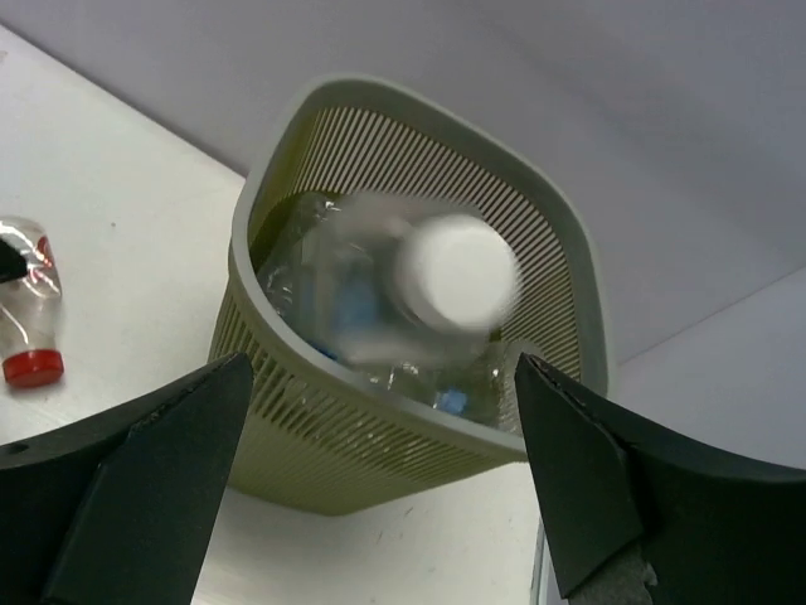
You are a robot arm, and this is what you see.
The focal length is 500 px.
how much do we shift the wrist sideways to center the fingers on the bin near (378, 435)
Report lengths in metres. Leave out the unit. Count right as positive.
-0.008
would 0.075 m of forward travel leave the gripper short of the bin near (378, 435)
No.
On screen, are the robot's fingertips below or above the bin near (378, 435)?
Above.
